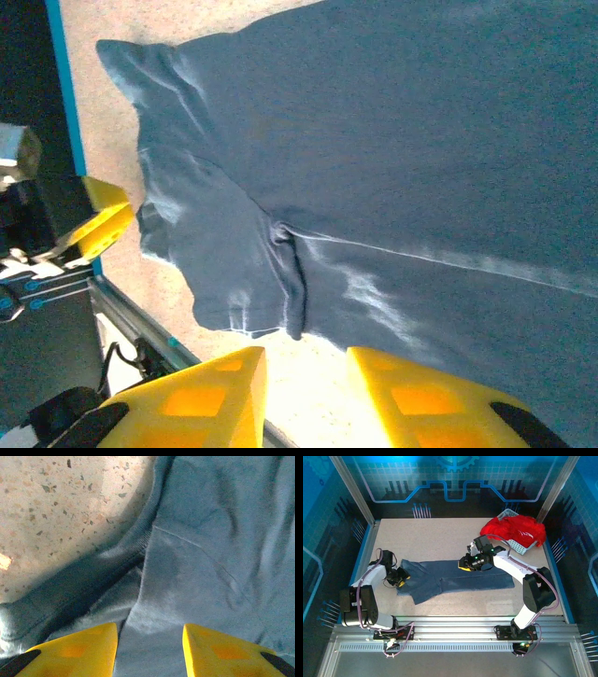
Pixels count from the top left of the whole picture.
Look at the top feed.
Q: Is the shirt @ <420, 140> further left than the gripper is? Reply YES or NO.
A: NO
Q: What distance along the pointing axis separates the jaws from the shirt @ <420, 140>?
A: 113 mm
